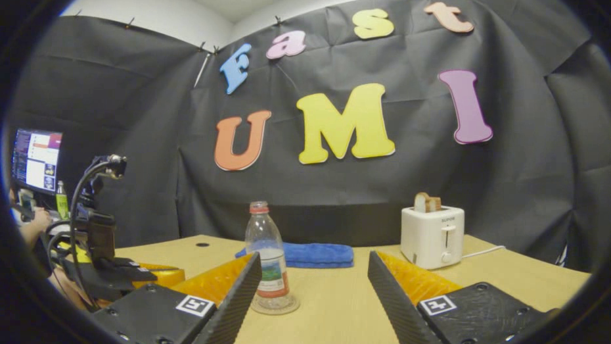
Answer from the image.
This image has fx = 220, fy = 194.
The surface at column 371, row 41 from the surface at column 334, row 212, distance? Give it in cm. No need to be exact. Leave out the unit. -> 84
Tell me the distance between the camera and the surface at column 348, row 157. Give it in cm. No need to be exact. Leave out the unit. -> 73
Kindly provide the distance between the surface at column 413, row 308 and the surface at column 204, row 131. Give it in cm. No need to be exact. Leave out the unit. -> 123
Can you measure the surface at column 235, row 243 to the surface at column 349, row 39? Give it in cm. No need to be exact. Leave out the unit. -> 114
